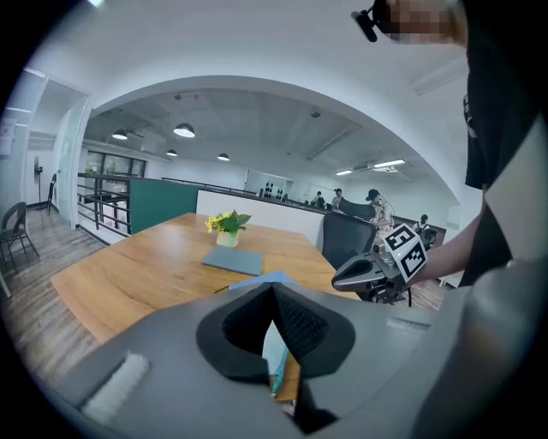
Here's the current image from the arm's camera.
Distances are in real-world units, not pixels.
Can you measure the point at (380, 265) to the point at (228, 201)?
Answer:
Roughly 1.010 meters
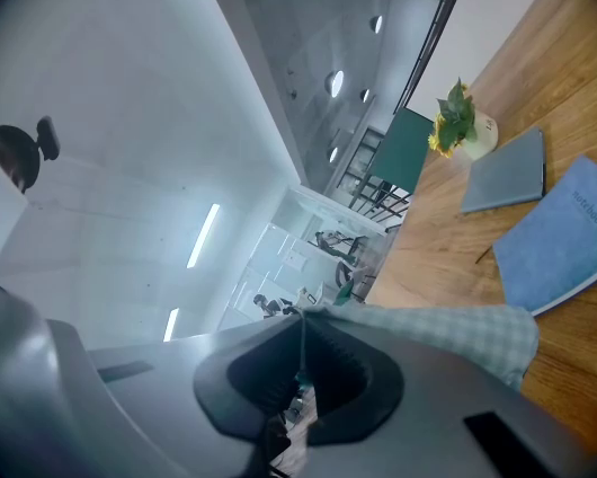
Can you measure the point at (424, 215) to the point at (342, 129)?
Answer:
Roughly 5.389 meters
